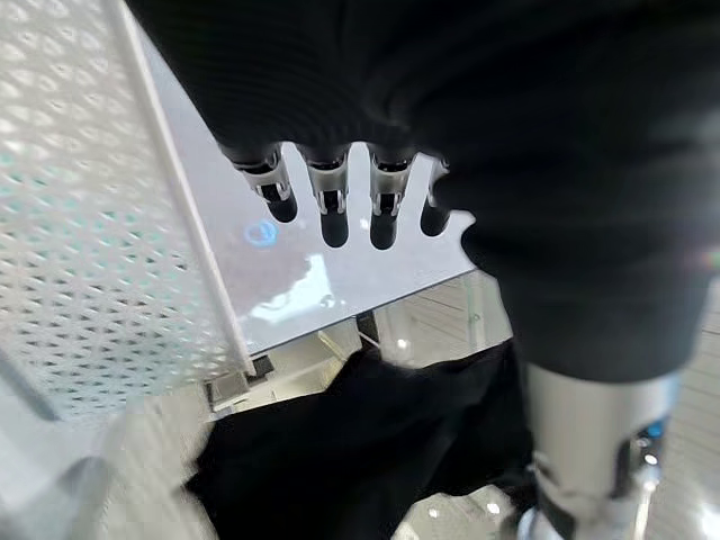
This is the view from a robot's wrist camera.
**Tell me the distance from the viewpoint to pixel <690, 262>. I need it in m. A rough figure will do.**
In this image, the depth of pixel <690, 262> is roughly 0.06 m.

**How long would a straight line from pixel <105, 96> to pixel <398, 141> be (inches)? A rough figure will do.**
distance from pixel <105, 96> to pixel <398, 141> is roughly 9 in

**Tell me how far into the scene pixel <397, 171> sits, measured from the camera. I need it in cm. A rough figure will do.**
Relative to the camera, pixel <397, 171> sits at a depth of 14 cm.

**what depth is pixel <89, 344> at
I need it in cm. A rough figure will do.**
The camera sees pixel <89, 344> at a depth of 28 cm.

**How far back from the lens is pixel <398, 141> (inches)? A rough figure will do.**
In camera coordinates, pixel <398, 141> has a depth of 4 in.

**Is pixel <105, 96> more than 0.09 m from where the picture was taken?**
yes

